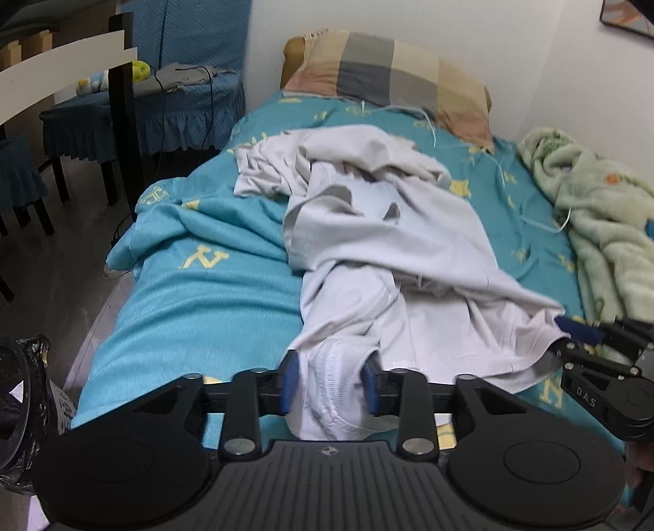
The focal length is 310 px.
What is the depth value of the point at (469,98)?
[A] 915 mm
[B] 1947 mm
A
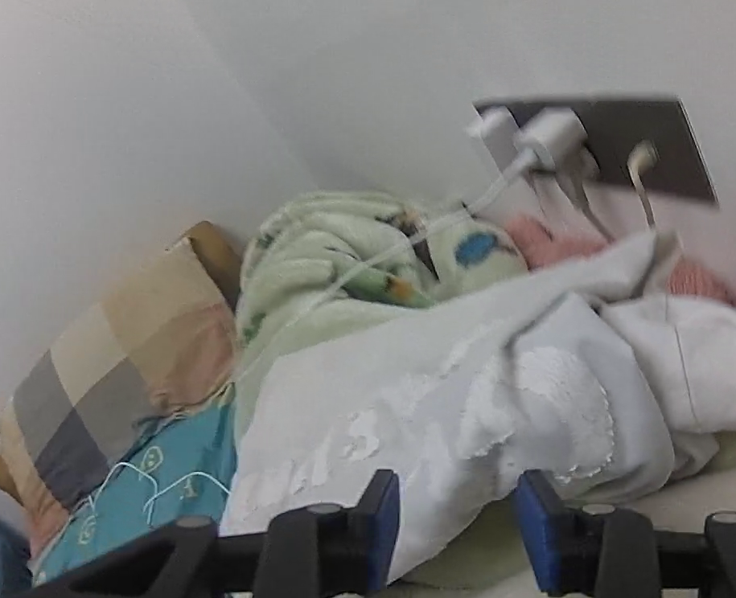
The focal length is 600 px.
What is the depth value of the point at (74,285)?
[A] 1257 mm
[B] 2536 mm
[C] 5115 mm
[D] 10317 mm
A
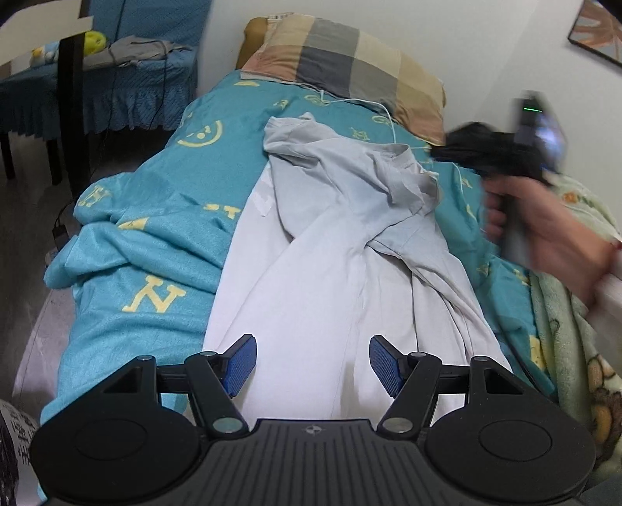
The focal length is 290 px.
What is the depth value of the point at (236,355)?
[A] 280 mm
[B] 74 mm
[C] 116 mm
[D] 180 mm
C
